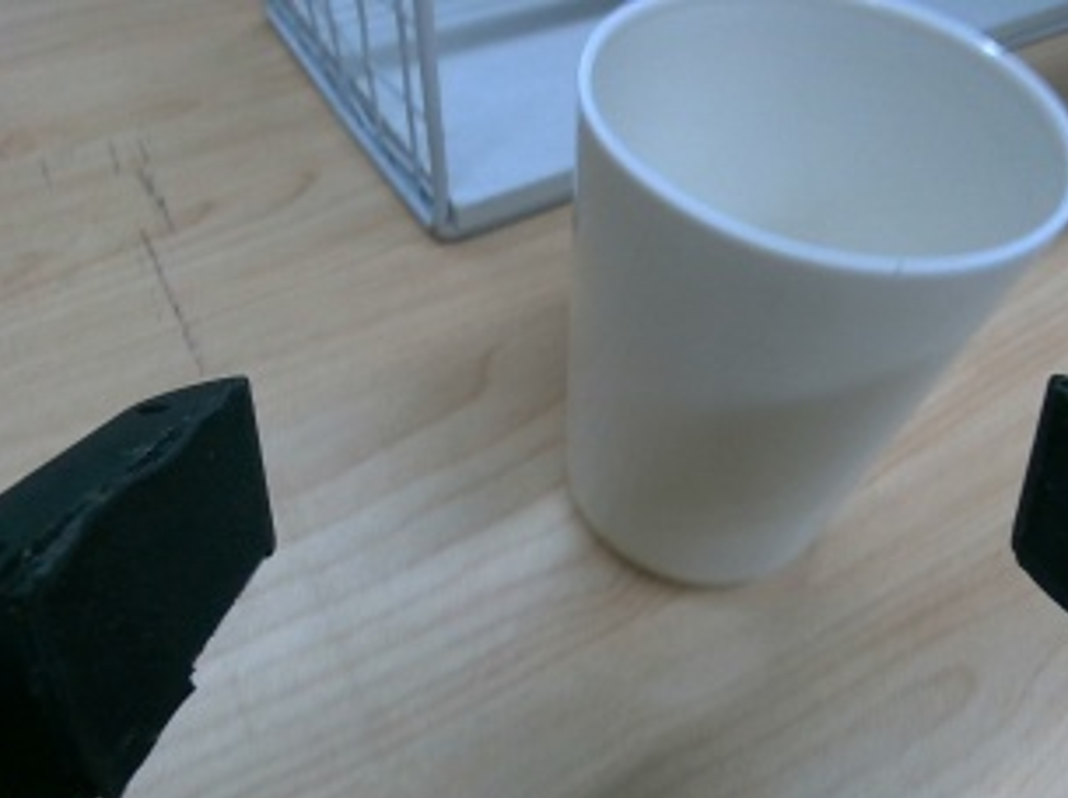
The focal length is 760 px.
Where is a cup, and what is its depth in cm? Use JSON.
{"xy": [831, 155], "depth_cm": 15.1}
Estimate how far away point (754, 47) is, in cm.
14.0
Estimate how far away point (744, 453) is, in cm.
13.1
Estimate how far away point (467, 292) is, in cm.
22.4
